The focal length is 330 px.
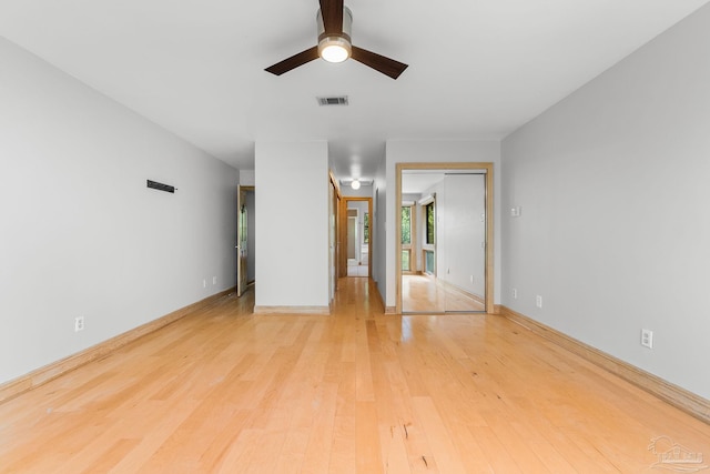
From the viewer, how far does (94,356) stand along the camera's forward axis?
112 inches

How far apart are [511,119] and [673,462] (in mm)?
3289

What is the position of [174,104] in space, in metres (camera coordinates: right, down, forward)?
(-1.85, -1.35, 3.33)

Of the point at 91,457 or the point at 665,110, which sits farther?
the point at 665,110

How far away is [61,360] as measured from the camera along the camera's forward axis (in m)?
2.55

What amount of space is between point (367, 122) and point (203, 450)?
3.41 metres

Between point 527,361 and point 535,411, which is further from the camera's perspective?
point 527,361

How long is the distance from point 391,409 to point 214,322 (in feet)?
9.57

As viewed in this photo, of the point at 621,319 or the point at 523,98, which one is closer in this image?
the point at 621,319

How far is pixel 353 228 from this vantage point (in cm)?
1098

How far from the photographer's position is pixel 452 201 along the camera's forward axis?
20.0ft

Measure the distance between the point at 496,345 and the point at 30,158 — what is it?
4.17 m

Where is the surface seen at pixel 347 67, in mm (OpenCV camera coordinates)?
(-57, -1349, 2590)

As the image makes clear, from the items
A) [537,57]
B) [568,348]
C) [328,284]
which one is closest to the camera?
[537,57]

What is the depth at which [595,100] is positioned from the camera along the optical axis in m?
2.79

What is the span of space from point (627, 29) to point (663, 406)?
2.43 m

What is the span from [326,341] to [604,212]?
2744mm

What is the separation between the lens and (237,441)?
5.46 ft

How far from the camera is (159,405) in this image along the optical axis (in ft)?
6.63

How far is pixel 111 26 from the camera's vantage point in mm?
2094

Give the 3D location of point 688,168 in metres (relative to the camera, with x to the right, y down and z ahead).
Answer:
(2.08, -0.43, 2.03)

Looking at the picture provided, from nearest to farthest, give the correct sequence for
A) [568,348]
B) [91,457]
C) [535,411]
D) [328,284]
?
[91,457], [535,411], [568,348], [328,284]

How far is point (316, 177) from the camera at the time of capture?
4543mm
